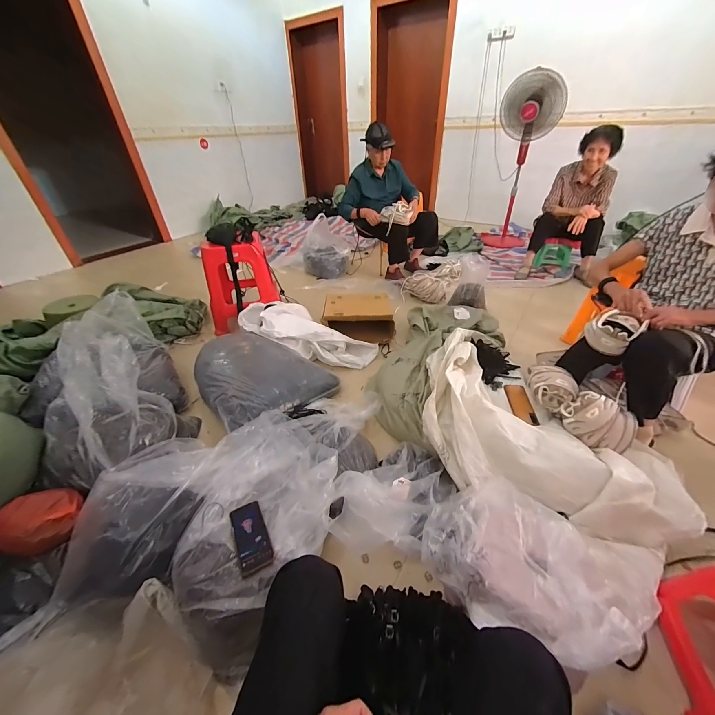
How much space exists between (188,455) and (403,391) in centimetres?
74.3

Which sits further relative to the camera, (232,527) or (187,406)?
(187,406)

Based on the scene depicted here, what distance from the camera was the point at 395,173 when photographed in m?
2.39

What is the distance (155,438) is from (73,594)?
0.41 m

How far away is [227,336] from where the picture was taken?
4.812ft

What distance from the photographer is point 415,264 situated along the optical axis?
2572mm

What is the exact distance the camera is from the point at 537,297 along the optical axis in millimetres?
2207

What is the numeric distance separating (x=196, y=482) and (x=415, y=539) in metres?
0.59

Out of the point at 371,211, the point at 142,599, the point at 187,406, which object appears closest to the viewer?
the point at 142,599

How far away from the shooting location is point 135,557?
0.72 meters

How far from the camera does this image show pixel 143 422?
0.96 meters

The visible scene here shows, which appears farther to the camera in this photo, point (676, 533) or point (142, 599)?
point (676, 533)

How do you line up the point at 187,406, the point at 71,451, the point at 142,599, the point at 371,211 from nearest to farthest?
the point at 142,599 < the point at 71,451 < the point at 187,406 < the point at 371,211

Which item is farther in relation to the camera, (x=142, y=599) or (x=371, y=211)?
(x=371, y=211)

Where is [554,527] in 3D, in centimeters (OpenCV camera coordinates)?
(45.6, 39.5, 71.0)

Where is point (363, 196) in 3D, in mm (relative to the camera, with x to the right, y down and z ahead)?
(50, -1279, 2429)

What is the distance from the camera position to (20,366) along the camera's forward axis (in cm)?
127.5

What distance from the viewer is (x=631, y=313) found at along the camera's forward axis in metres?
0.98

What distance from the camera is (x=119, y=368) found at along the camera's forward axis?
40.84 inches

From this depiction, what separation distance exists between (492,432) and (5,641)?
4.209 feet

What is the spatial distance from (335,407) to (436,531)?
1.965ft

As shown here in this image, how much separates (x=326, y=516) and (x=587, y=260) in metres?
2.57

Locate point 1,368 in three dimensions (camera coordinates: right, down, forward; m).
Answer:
(-1.428, 0.043, 1.226)
